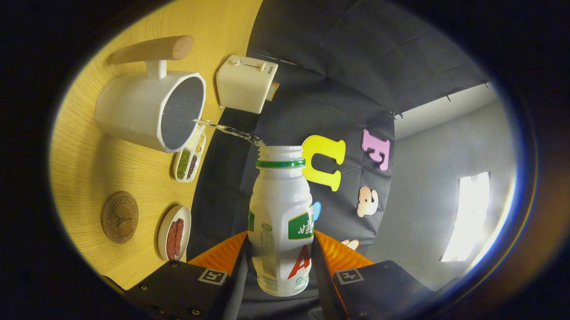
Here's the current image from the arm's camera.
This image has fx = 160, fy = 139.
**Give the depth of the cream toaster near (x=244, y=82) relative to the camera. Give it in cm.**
37.0 cm

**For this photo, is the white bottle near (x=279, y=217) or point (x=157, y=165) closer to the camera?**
The white bottle near (x=279, y=217)

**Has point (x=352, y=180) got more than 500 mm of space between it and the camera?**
Yes

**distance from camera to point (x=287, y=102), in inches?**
31.1 in

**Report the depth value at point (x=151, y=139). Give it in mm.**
71 mm

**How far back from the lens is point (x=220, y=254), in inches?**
3.5 in

